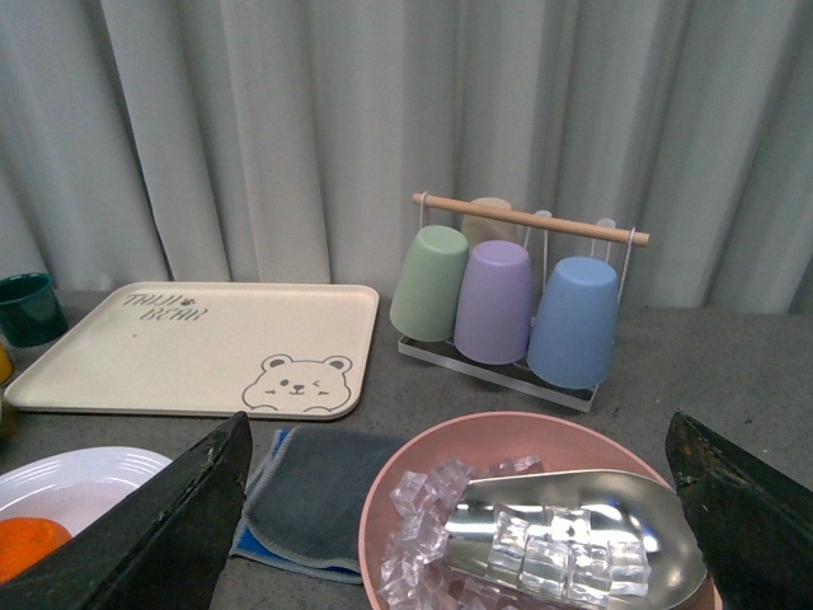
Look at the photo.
Suppose the planner mirrors the frame horizontally. Which side, right or left, holds the plate at column 69, row 488?
A) left
B) right
B
If a tracker's offset is estimated x minus true x (rightward positive), and it put the estimate on the metal scoop at column 630, row 507 when the truth was the orange at column 29, row 539, is the offset positive or negative?
A) negative
B) positive
B
If image x increased to the left instead, would the x of the metal scoop at column 630, row 507 minus the x of the orange at column 29, row 539 be negative or positive?
A) positive
B) negative
B
